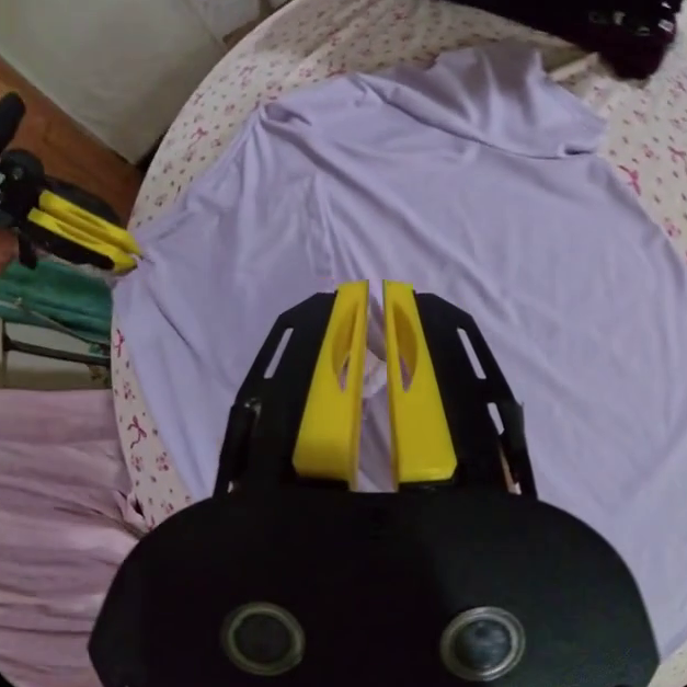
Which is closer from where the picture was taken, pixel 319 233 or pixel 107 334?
pixel 319 233

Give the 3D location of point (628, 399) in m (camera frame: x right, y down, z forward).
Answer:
(0.231, 0.058, 0.185)

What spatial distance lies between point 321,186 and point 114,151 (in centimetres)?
227.2

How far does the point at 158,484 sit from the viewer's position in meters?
0.31

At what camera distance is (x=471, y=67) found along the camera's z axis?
24.9 centimetres

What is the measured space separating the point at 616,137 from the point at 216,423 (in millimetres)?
521

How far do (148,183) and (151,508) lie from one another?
0.45 m

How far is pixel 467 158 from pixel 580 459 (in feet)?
0.95

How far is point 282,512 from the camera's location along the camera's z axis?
5.4 centimetres

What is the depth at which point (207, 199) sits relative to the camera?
12.97 inches

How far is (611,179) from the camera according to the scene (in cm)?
19.8

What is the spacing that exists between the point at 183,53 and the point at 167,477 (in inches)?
88.29

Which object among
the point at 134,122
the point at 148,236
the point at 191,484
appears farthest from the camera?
the point at 134,122

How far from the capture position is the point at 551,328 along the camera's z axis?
21.2 centimetres

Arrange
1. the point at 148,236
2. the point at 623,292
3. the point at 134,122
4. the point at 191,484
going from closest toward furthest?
the point at 623,292, the point at 191,484, the point at 148,236, the point at 134,122

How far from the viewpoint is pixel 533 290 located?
218 mm

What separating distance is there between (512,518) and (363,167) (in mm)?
309

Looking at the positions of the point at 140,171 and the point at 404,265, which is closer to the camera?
the point at 404,265

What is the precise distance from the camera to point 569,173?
0.21 meters

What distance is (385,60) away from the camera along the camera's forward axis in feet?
0.93

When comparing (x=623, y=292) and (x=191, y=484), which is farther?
(x=191, y=484)

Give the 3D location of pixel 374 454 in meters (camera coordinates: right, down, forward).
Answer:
(0.023, 0.090, 0.243)

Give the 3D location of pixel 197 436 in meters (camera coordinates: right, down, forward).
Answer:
(-0.149, 0.099, 0.295)
